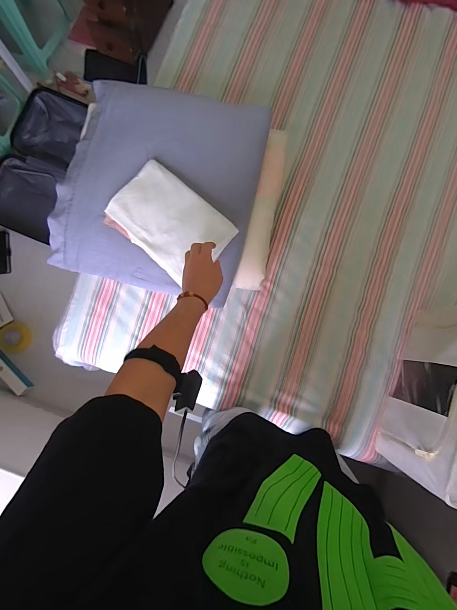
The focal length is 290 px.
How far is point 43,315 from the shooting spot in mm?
1480

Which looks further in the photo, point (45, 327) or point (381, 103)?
point (45, 327)

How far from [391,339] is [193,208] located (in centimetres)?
76.3

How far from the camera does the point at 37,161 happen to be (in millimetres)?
1428

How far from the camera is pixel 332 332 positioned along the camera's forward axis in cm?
98.9

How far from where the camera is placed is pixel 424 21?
1144mm

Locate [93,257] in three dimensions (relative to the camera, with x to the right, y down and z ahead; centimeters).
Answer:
(-35.1, -11.9, 75.2)

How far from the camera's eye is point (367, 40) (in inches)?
44.48

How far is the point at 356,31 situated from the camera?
1.133 meters

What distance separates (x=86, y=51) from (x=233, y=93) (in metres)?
1.054

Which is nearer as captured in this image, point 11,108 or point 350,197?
point 350,197

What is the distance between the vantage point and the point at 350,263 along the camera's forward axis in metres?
1.021

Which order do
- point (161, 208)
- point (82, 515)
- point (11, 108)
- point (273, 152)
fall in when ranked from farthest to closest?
point (11, 108) → point (273, 152) → point (161, 208) → point (82, 515)

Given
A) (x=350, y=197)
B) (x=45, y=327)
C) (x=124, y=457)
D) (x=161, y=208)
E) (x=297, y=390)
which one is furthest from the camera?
(x=45, y=327)

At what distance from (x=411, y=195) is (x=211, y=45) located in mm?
885

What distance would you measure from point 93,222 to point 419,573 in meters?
0.865

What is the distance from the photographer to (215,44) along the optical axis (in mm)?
1103

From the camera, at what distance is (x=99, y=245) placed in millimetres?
744

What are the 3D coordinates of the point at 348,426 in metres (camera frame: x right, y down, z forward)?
(0.393, 0.400, 0.951)

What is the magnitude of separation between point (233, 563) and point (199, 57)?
1.394 m

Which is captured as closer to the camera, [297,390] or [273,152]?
[273,152]

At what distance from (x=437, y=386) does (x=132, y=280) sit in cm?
85.0

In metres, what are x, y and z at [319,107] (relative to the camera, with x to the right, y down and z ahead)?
(0.321, -0.696, 1.101)
